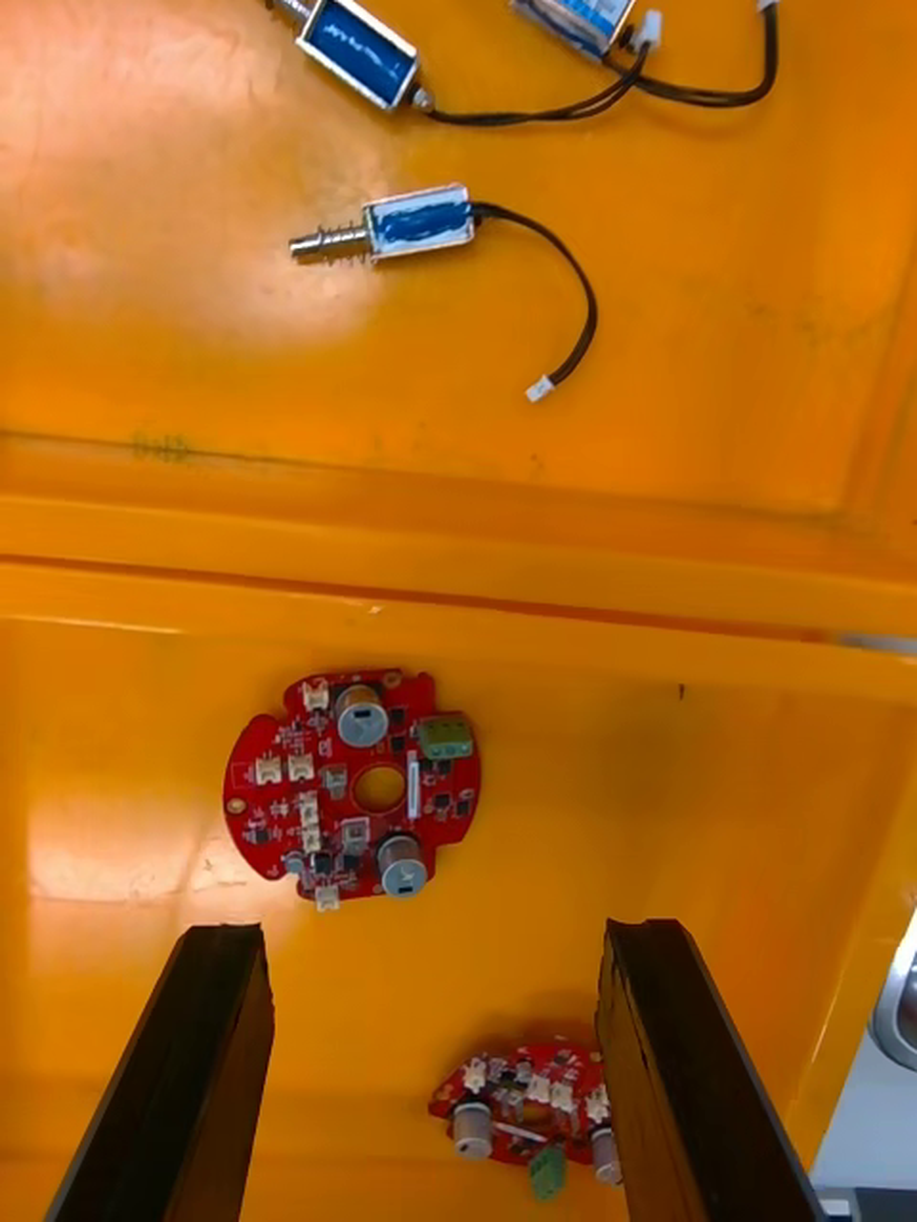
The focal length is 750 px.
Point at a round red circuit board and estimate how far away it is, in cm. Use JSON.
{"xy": [306, 799], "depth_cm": 26.0}
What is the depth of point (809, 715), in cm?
26.3
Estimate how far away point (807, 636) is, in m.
0.20
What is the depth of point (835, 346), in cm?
24.1
